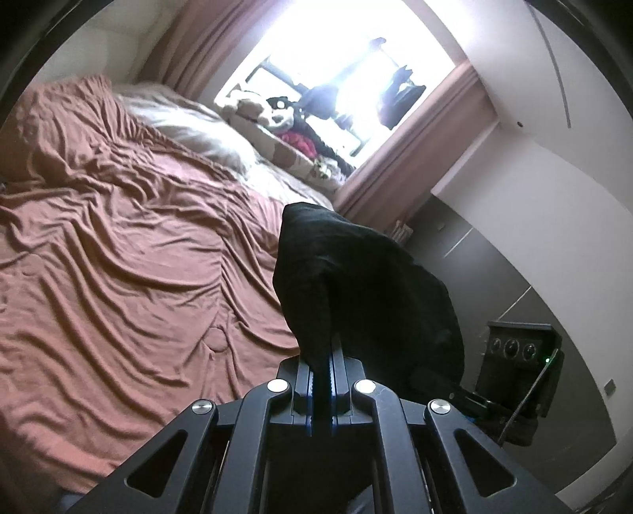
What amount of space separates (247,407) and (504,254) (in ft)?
6.274

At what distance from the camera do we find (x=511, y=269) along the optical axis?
4.327 feet

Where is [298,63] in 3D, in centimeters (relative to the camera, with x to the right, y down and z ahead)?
(-16.0, -175.4, 147.5)

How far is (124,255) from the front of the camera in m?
0.356

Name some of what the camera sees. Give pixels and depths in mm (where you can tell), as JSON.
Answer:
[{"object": "light duvet", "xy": [190, 123], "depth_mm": 836}, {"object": "black pants", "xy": [356, 273]}, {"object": "wrinkled rust-brown sheet", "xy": [119, 245], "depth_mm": 357}, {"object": "grey wardrobe", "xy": [495, 257], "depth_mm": 1440}]

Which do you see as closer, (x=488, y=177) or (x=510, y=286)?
(x=510, y=286)

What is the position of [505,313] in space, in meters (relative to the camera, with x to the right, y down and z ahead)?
(1.260, 0.269, 1.268)

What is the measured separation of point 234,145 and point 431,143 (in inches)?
59.76

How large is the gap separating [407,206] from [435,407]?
2.163 meters

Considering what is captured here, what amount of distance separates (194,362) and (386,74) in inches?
94.99

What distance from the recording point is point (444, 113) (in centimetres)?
142.7

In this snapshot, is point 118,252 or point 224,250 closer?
point 118,252

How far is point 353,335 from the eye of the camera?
14.0 cm

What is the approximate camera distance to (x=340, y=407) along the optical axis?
0.075 m

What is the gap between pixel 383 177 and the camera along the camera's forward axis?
5.695 feet

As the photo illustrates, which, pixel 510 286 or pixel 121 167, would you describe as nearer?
pixel 121 167

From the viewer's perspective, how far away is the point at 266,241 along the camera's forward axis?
0.727m

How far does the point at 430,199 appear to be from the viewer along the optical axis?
6.546 ft
